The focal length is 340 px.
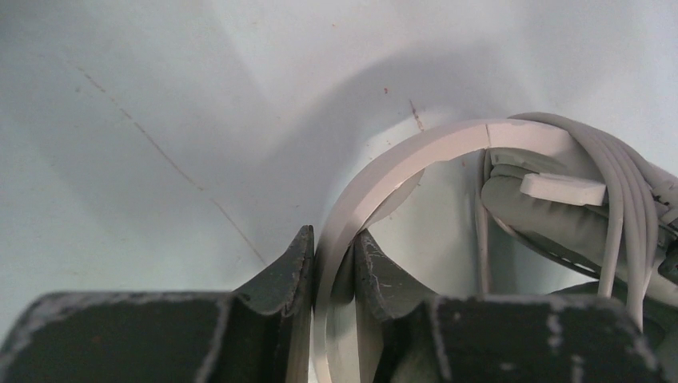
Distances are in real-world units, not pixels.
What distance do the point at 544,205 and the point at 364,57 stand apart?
0.113 metres

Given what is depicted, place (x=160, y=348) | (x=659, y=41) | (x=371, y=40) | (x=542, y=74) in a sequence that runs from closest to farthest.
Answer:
(x=160, y=348) → (x=371, y=40) → (x=542, y=74) → (x=659, y=41)

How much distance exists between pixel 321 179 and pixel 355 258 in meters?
0.065

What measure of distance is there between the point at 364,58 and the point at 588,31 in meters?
0.184

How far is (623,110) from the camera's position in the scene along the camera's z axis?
0.262 metres

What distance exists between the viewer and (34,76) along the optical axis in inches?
5.10

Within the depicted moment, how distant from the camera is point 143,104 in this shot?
14.3cm

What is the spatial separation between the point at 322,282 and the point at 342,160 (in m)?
0.072

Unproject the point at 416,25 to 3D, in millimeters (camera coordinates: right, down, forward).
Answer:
(42, -94, 191)

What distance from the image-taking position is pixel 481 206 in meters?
0.207

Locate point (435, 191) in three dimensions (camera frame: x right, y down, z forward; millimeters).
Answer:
(55, 0, 200)

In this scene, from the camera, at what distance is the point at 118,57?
139mm

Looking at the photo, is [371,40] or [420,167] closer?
[420,167]

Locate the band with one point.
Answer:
(416, 152)

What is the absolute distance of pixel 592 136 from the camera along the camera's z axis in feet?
0.442

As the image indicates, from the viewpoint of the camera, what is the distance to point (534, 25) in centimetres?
22.5

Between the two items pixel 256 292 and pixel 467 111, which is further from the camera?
pixel 467 111

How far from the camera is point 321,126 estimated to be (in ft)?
0.567
